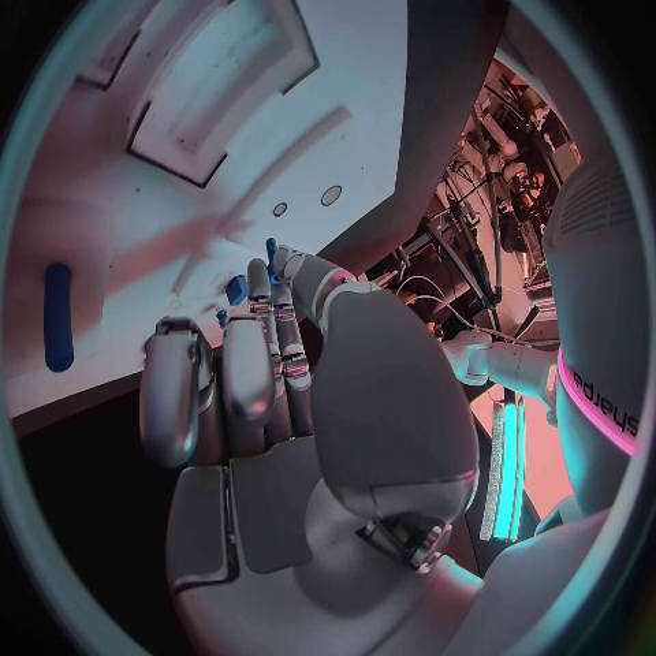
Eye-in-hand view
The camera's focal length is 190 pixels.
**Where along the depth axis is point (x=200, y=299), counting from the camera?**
17.0 centimeters

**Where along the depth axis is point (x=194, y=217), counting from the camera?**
9.4 centimeters

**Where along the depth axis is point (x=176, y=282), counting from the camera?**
12.6 centimeters

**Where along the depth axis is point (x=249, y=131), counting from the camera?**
7.1 centimeters

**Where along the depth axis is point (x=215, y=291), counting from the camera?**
17.8 centimeters

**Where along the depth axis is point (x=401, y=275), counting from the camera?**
134.4 centimeters

